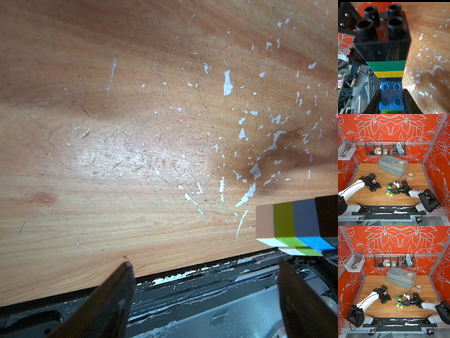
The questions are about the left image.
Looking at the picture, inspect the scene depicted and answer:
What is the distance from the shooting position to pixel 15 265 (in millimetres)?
193

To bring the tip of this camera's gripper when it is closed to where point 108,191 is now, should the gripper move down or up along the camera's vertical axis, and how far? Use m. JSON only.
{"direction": "up", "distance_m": 0.030}

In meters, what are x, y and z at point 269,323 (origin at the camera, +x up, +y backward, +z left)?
(-0.438, -0.539, -0.305)

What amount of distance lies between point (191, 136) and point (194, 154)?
0.71 inches

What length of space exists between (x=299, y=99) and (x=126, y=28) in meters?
0.182

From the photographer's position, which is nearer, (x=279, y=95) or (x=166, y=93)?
(x=166, y=93)

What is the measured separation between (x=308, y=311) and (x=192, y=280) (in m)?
0.263

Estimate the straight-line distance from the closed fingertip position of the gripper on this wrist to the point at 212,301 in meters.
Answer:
0.315

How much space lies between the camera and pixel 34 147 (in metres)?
0.150

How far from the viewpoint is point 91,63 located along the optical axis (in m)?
0.133

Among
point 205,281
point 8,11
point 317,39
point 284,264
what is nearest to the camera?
point 284,264

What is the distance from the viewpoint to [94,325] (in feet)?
0.233

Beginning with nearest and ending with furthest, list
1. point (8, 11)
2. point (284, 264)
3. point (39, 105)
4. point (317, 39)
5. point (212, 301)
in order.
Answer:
point (284, 264)
point (8, 11)
point (39, 105)
point (317, 39)
point (212, 301)

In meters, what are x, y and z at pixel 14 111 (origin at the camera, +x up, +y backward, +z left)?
(0.034, -0.137, 0.094)

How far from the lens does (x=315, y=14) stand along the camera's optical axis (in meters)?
0.148

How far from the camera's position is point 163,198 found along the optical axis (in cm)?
20.1

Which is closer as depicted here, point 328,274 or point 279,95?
point 279,95

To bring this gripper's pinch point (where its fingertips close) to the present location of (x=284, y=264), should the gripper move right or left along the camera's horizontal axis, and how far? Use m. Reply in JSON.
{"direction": "right", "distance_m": 0.038}

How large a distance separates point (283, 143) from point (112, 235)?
0.215 meters

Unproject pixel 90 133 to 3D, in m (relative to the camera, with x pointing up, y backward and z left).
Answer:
(0.025, -0.154, 0.057)

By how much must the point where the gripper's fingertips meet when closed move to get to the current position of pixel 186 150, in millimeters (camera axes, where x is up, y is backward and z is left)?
(65, -87, 0)

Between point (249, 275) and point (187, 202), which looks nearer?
point (187, 202)

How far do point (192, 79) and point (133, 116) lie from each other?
0.178 feet

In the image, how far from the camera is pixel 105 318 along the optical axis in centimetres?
7.8

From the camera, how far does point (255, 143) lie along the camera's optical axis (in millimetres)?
199

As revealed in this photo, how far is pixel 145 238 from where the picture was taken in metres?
0.220

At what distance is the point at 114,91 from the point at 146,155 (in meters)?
0.054
